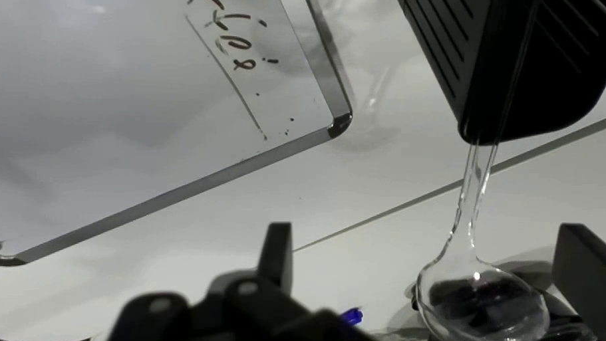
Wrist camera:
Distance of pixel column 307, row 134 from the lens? 32.9 centimeters
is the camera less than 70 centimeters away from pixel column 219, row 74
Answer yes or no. yes
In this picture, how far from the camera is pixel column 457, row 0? 18.1 centimeters
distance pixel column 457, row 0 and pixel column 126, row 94 18.3 centimeters
